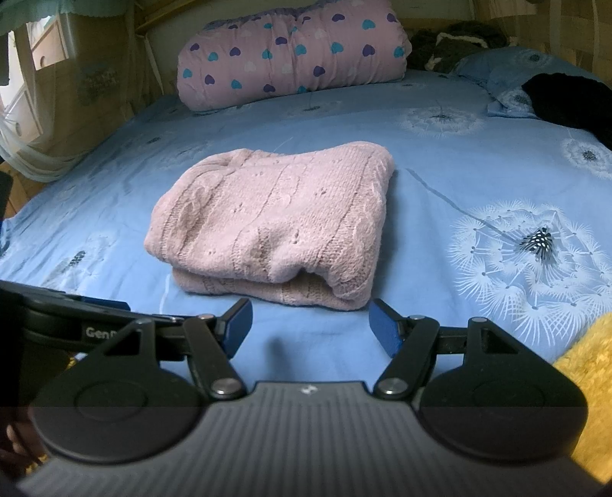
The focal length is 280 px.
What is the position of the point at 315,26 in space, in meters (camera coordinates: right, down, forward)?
(0.015, -0.713, 0.771)

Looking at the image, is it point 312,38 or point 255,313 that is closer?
point 255,313

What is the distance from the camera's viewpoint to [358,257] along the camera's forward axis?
157 mm

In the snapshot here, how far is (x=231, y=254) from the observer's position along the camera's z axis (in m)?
0.18

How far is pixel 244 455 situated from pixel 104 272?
0.34 m

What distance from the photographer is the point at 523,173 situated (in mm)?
301

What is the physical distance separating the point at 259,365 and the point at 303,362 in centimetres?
2.7

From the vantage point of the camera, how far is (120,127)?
1226mm

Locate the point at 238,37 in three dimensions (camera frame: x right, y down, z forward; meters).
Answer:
(-0.267, -0.734, 0.833)

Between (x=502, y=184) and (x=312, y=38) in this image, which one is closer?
(x=502, y=184)

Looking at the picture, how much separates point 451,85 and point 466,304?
0.85 meters

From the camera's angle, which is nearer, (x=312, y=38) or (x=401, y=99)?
(x=401, y=99)

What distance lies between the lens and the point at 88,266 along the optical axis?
0.31 metres

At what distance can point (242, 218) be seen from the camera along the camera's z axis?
20.6 centimetres

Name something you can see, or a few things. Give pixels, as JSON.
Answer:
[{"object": "yellow fuzzy blanket", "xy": [589, 382]}]

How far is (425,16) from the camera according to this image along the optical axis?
1052 millimetres

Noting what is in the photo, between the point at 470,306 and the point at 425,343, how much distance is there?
112mm

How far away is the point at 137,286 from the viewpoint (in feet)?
0.80
